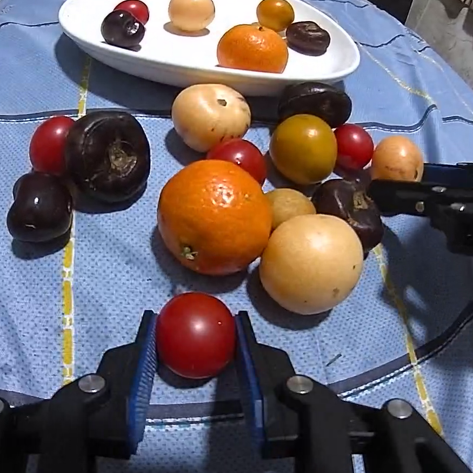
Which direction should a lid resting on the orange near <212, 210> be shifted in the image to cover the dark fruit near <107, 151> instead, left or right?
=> Left
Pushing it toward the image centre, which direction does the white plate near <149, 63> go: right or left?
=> Right
